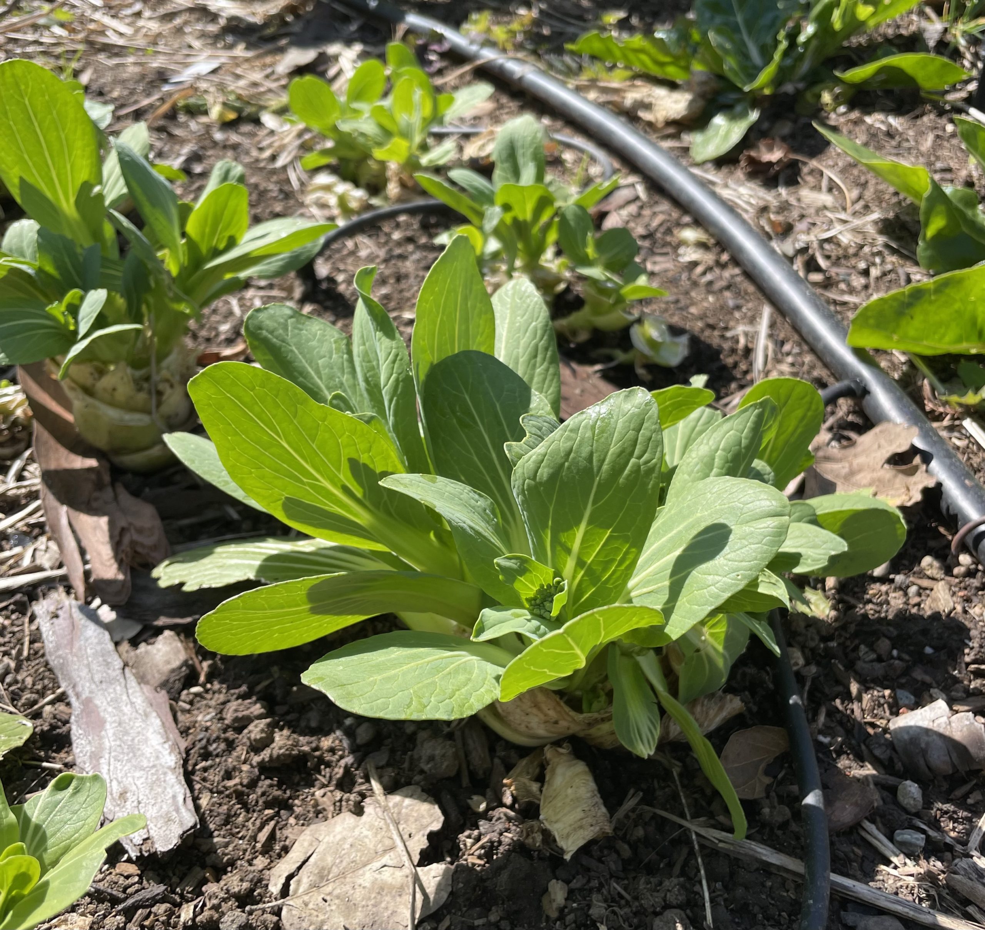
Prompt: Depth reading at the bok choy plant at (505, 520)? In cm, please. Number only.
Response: 42.7

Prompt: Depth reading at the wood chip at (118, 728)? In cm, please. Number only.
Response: 44.5

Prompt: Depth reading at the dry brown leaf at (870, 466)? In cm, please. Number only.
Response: 51.4

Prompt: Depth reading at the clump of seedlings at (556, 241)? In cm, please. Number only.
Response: 61.2

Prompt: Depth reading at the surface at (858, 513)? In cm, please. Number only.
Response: 44.9

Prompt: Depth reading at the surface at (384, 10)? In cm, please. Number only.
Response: 83.5

